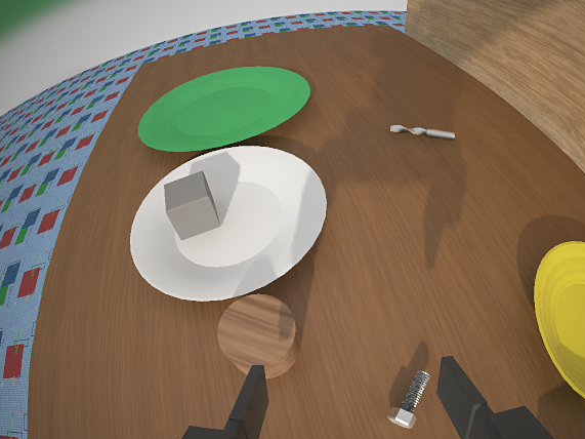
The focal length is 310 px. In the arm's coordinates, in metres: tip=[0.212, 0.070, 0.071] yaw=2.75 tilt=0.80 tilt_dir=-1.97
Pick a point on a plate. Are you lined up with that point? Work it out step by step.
Plate: at (250, 231)
Where the gripper would land if lowered vertically: (348, 400)
Gap right in the picture ≈ -0.077 m
Gap up in the picture ≈ 0.140 m
Picture right, in the arm's axes = (cos(yaw), sin(yaw)) = (cos(2.75), sin(2.75)) = (-0.924, 0.382)
Picture up, in the arm's axes = (-sin(yaw), cos(yaw)) = (-0.382, -0.924)
Move = gap right · picture right + gap up · picture up = -0.077 · (-0.924, 0.382) + 0.140 · (-0.382, -0.924) = (0.018, -0.159) m
Target = tip + move = (0.212, 0.070) + (0.018, -0.159) = (0.230, -0.089) m
Distance to move = √(0.018² + (-0.159)²) = 0.160 m
Lined up (within 0.02 m)? 0.160 ≥ 0.02, so no
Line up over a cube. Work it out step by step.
Cube: at (191, 205)
Where the gripper would land if lowered vertically: (348, 400)
Gap right in the picture ≈ -0.120 m
Gap up in the picture ≈ 0.140 m
Picture right, in the arm's axes = (cos(yaw), sin(yaw)) = (cos(2.75), sin(2.75)) = (-0.924, 0.382)
Picture up, in the arm's axes = (-sin(yaw), cos(yaw)) = (-0.382, -0.924)
Move = gap right · picture right + gap up · picture up = -0.120 · (-0.924, 0.382) + 0.140 · (-0.382, -0.924) = (0.057, -0.175) m
Target = tip + move = (0.212, 0.070) + (0.057, -0.175) = (0.269, -0.105) m
Distance to move = √(0.057² + (-0.175)²) = 0.184 m
Already lined up (within 0.02 m)? 0.184 ≥ 0.02, so no
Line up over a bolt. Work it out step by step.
Bolt: at (409, 402)
Where the gripper would land if lowered vertically: (348, 400)
Gap right in the picture ≈ 0.037 m
Gap up in the picture ≈ -0.006 m
Picture right, in the arm's axes = (cos(yaw), sin(yaw)) = (cos(2.75), sin(2.75)) = (-0.924, 0.382)
Picture up, in the arm's axes = (-sin(yaw), cos(yaw)) = (-0.382, -0.924)
Move = gap right · picture right + gap up · picture up = 0.037 · (-0.924, 0.382) + (-0.006) · (-0.382, -0.924) = (-0.032, 0.020) m
Target = tip + move = (0.212, 0.070) + (-0.032, 0.020) = (0.180, 0.090) m
Distance to move = √((-0.032)² + 0.020²) = 0.038 m
Already lined up (within 0.02 m)? 0.038 ≥ 0.02, so no
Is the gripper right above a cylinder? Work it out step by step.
Cylinder: at (259, 334)
Where the gripper would land if lowered vertically: (348, 400)
Gap right in the picture ≈ -0.054 m
Gap up in the picture ≈ 0.036 m
Picture right, in the arm's axes = (cos(yaw), sin(yaw)) = (cos(2.75), sin(2.75)) = (-0.924, 0.382)
Picture up, in the arm's axes = (-sin(yaw), cos(yaw)) = (-0.382, -0.924)
Move = gap right · picture right + gap up · picture up = -0.054 · (-0.924, 0.382) + 0.036 · (-0.382, -0.924) = (0.036, -0.054) m
Target = tip + move = (0.212, 0.070) + (0.036, -0.054) = (0.248, 0.016) m
Distance to move = √(0.036² + (-0.054)²) = 0.065 m
Lined up (within 0.02 m)? 0.065 ≥ 0.02, so no
